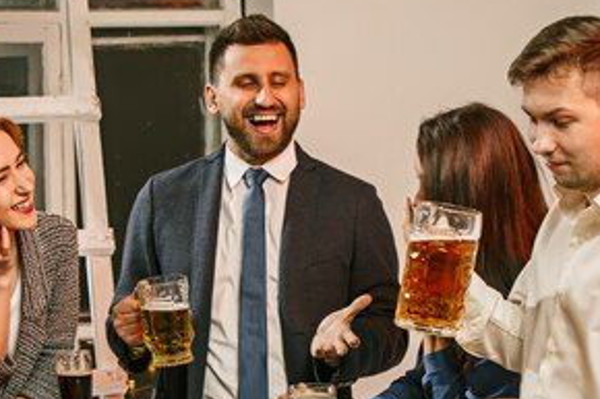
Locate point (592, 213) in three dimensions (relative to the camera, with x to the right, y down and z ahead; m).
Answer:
(0.59, 0.03, 3.54)

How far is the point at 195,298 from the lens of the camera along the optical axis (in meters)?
4.59

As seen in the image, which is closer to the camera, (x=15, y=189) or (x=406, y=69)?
(x=15, y=189)

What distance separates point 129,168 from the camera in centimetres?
594

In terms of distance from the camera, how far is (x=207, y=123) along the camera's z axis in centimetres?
597

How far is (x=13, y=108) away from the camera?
5.02m

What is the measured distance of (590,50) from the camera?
136 inches

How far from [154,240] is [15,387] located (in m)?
0.69

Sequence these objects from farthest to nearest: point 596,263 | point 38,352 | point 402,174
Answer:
point 402,174 > point 38,352 > point 596,263

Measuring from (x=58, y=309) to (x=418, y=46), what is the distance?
1.78 metres

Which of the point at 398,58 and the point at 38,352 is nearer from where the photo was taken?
the point at 38,352

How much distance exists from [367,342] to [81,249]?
3.53ft

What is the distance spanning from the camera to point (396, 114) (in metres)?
5.61

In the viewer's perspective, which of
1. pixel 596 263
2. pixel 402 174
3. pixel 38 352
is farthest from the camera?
pixel 402 174

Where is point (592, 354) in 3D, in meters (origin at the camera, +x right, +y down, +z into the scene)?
(0.57, 0.30, 3.43)

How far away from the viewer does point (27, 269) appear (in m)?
4.32

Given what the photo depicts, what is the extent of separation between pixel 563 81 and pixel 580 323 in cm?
48

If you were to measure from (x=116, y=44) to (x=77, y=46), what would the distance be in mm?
742

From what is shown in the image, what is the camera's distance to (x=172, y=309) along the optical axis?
3787 millimetres

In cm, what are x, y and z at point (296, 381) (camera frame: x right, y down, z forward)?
(-1, 47, 450)

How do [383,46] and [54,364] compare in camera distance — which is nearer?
[54,364]

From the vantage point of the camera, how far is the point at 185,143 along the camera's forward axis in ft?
19.6

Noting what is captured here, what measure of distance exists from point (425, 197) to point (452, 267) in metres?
0.97
